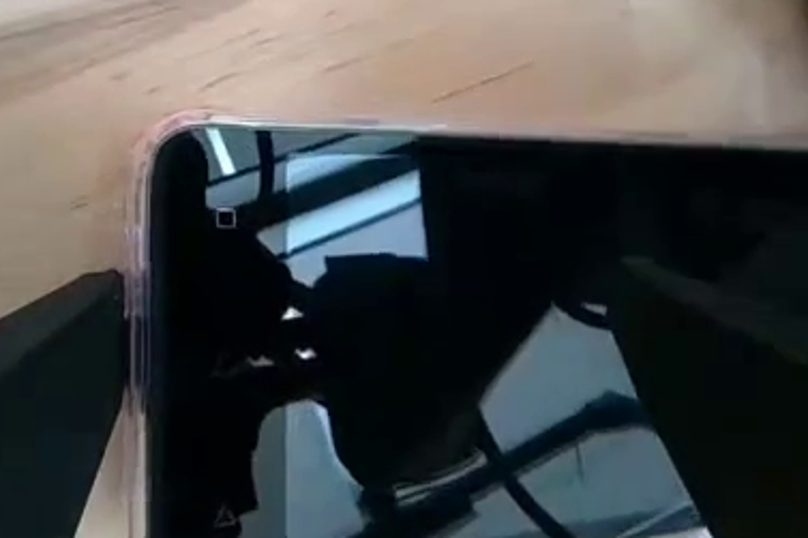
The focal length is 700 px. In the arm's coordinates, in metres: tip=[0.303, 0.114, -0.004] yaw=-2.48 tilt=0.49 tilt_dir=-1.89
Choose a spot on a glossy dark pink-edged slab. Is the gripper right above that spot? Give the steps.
Glossy dark pink-edged slab: pixel (483, 341)
Where the gripper would land: (370, 289)
Error right in the image ≈ 0.021 m
Error up in the image ≈ -0.012 m
Image right, in the arm's axes = (cos(yaw), sin(yaw)) = (cos(-2.48), sin(-2.48)) = (-0.789, -0.614)
Image up, in the arm's axes = (-sin(yaw), cos(yaw)) = (0.614, -0.789)
Move = error right · image right + error up · image up = 0.021 · (-0.789, -0.614) + (-0.012) · (0.614, -0.789) = (-0.024, -0.003) m
Target = tip + move = (0.303, 0.114) + (-0.024, -0.003) = (0.279, 0.111) m
Distance to move = √((-0.024)² + (-0.003)²) = 0.024 m
Lined up (within 0.02 m)? 0.024 ≥ 0.02, so no
